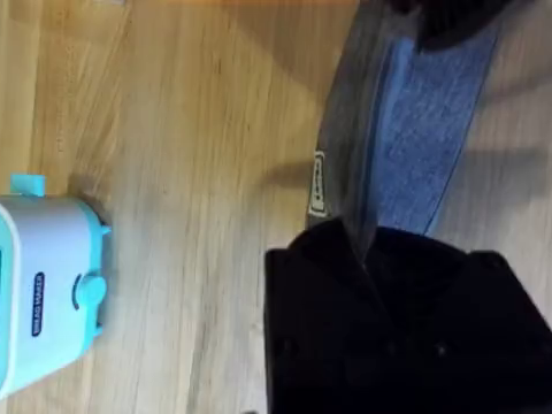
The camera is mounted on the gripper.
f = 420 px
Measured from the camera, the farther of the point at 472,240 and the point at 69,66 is the point at 69,66.
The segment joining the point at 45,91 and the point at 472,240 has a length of 358 mm.
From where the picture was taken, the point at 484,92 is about 260 mm away.
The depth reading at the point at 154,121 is 327 mm.
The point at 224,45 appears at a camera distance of 308 mm.
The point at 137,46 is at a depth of 330 mm.
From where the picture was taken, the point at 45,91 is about 359 mm away.
